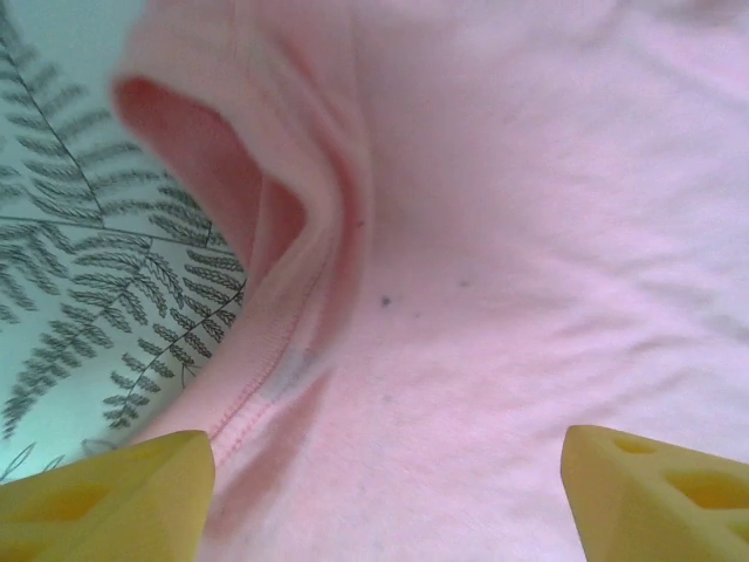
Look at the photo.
* **the pink cloth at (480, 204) horizontal offset from tool tip:** 3.2 cm right.
* **the pink cloth along-axis offset from fingertips:** 7.7 cm.
